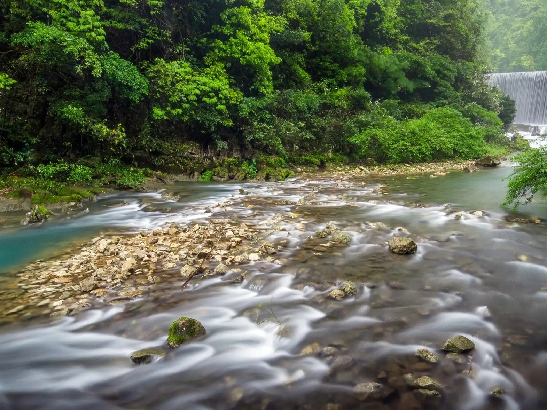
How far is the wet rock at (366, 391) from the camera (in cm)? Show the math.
Edge pixels: (358, 398), (382, 384)
Actual size ≈ 22.8 cm
Size in pixels = √((382 − 358)² + (398 − 384)²) = 28 px
Focal length ≈ 370 px
Depth = focal length × actual size / size in pixels = 370 × 22.8 / 28 = 301.3 cm
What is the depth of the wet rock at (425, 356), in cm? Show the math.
Edge pixels: (417, 350), (438, 361)
Actual size ≈ 22.0 cm
Size in pixels = √((438 − 417)² + (361 − 350)²) = 24 px
Depth = focal length × actual size / size in pixels = 370 × 22.0 / 24 = 339.2 cm
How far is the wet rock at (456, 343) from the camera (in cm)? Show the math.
Edge pixels: (444, 343), (474, 347)
Actual size ≈ 28.8 cm
Size in pixels = √((474 − 444)² + (347 − 343)²) = 30 px
Depth = focal length × actual size / size in pixels = 370 × 28.8 / 30 = 355.2 cm
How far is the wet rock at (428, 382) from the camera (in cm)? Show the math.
Edge pixels: (416, 379), (441, 388)
Actual size ≈ 22.1 cm
Size in pixels = √((441 − 416)² + (388 − 379)²) = 27 px
Depth = focal length × actual size / size in pixels = 370 × 22.1 / 27 = 302.9 cm
